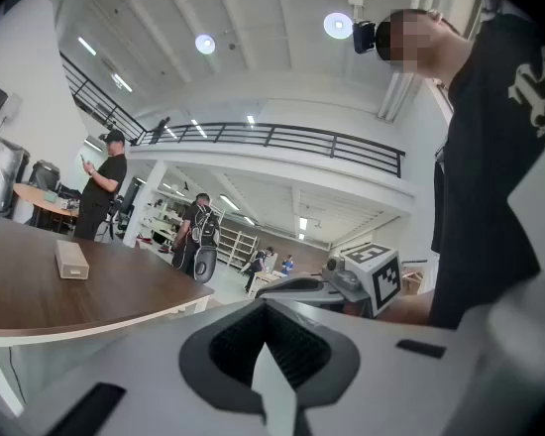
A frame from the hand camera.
how far away is point column 338, row 125 from the camera in this shot
Answer: Looks like 2.85 meters.
What's nearer the camera in this picture, point column 281, row 99 or point column 282, row 136?
Answer: Pretty sure it's point column 282, row 136.
Camera distance of point column 388, row 139?
Answer: Somewhere near 2.60 meters.
Which one is deeper in the image, point column 270, row 179 or point column 271, row 260?
Answer: Point column 271, row 260 sits farther back.
How far apart, point to point, are point column 271, row 260 and point column 350, row 189?
Answer: Somewhere around 4.88 meters.
Guess how far point column 350, row 189 is from the lens.
Answer: Looks like 2.17 meters.
